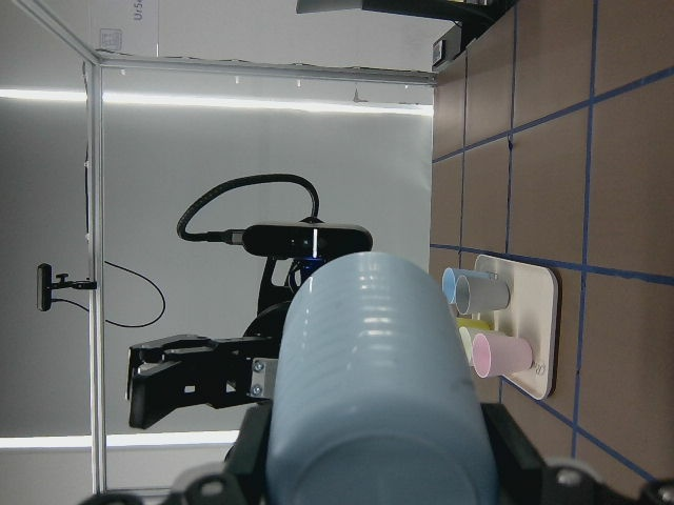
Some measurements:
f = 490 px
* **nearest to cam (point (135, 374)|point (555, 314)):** point (135, 374)
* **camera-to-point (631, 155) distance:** 62 cm
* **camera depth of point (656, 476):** 58 cm
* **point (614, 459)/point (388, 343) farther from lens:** point (614, 459)
